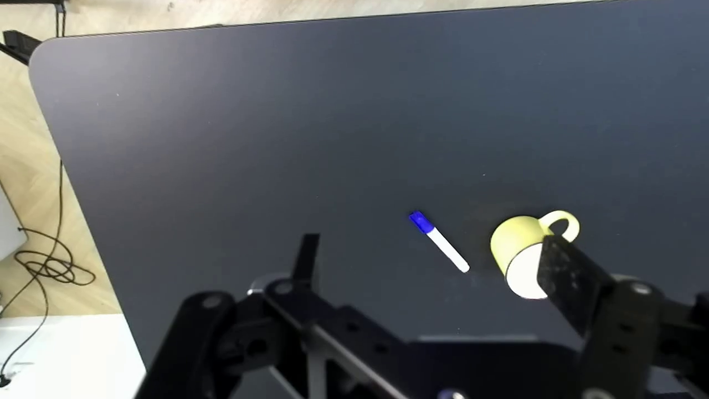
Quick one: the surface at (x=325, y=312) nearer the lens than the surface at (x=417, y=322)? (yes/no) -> yes
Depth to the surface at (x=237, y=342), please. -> 11.0 centimetres
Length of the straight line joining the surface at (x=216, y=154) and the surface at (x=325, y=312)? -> 49.9 centimetres
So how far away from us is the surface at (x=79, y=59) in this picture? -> 49.7 centimetres
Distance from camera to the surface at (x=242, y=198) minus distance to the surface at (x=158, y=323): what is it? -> -9.5 centimetres
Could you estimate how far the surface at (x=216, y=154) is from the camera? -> 55.3 centimetres
